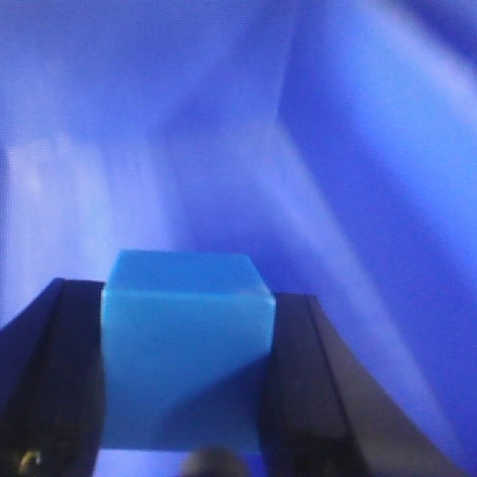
How long is the solid blue matte cube @ (x=188, y=317)?
Options: 0.025 metres | 0.045 metres

0.045 metres

